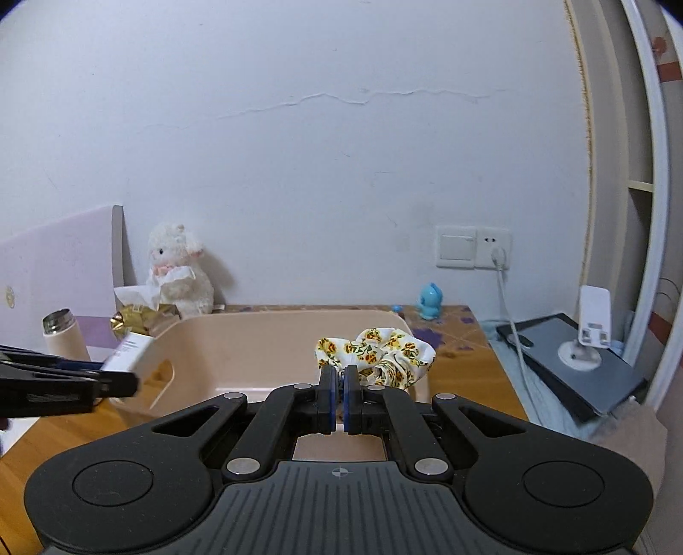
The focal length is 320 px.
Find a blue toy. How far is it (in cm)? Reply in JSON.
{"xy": [431, 300], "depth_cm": 61.6}
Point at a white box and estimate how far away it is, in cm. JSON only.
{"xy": [125, 351], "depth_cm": 20.8}
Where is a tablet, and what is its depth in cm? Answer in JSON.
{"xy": [546, 349], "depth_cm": 54.2}
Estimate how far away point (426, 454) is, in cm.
6.1
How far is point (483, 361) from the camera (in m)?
0.48
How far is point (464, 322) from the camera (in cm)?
61.0
